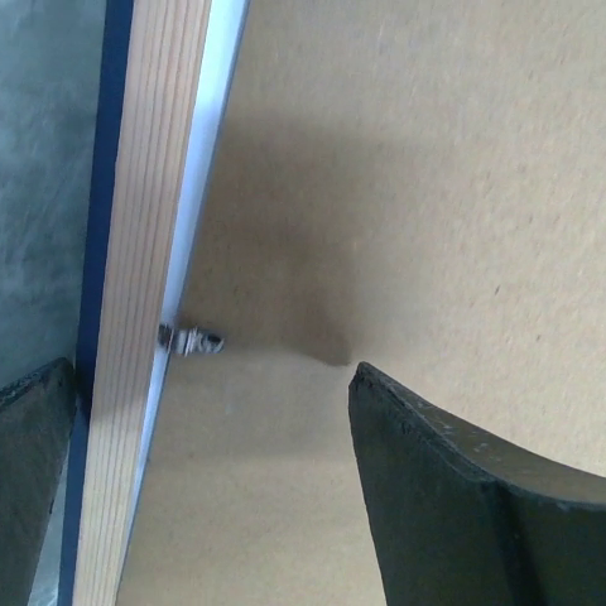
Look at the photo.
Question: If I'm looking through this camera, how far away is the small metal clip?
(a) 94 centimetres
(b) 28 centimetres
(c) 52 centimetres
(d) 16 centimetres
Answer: d

